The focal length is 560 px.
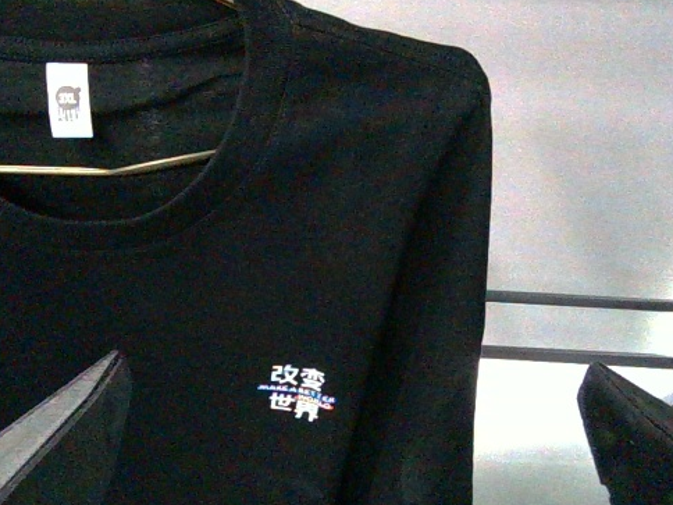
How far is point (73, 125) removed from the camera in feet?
0.846

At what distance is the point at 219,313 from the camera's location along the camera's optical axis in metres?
0.293

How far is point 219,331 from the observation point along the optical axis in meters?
0.299

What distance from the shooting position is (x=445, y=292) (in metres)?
0.317

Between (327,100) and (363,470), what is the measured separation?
25.6 centimetres

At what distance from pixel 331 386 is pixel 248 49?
196 millimetres

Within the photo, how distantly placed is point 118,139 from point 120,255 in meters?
0.057

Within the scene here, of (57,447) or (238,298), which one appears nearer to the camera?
(57,447)

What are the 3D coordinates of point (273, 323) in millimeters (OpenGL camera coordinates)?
(-36, -40, -307)

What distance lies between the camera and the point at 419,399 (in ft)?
1.156

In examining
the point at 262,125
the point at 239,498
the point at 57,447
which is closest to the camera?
the point at 57,447

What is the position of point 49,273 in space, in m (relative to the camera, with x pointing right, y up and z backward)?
(-0.142, -0.010, -0.264)

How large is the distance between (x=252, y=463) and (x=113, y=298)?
0.151 meters

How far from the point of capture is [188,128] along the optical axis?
0.269 m

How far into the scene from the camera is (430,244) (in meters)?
0.305

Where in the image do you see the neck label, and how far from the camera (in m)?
(67, 100), 0.254 m

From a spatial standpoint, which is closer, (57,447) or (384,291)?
(57,447)

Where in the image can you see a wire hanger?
(92, 167)

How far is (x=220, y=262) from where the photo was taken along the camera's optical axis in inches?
10.91
